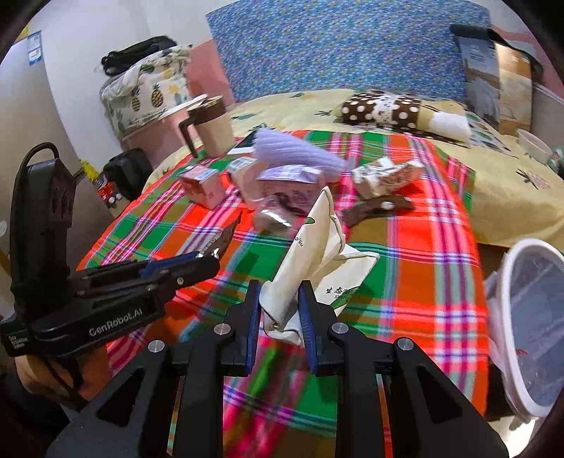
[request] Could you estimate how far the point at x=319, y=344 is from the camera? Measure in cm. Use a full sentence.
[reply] The distance from the camera to the point at x=319, y=344 is 7.2 centimeters.
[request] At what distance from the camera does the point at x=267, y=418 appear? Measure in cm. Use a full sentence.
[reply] The estimated depth of the point at x=267, y=418 from the camera is 11.2 centimeters.
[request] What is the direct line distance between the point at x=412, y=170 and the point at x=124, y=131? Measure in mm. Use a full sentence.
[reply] Measured point to point, the point at x=412, y=170 and the point at x=124, y=131 are 1371 millimeters apart.
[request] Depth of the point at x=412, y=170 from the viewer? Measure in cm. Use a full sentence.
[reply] From where the picture was taken, the point at x=412, y=170 is about 21.3 centimeters away.
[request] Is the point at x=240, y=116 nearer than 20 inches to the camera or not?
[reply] No
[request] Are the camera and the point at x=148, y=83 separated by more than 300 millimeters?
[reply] Yes
